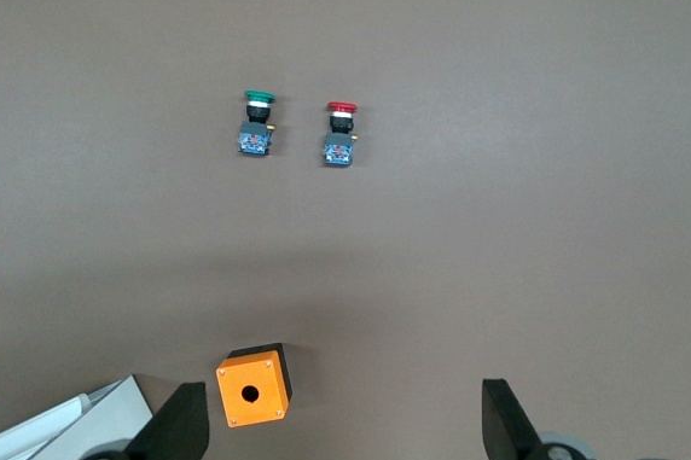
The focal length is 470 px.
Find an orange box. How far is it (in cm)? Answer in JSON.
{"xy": [254, 380], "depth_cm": 57.5}
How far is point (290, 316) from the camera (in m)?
0.636
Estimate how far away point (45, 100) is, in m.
0.606
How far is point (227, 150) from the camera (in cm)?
61.4
